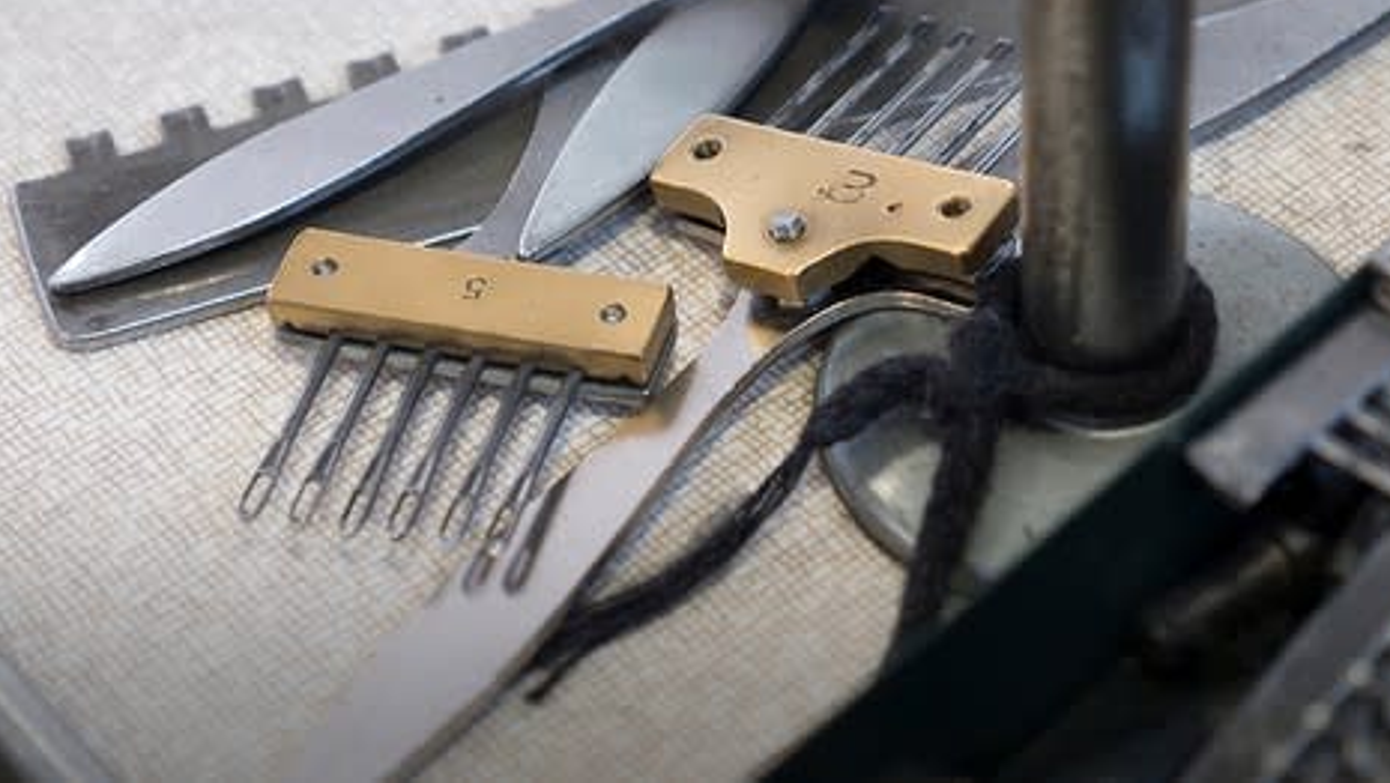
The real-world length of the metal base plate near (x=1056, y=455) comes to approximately 51 mm.
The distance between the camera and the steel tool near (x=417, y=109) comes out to 383 mm.
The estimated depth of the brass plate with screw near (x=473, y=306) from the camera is 357 mm.
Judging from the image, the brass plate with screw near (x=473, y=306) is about 40 mm long.
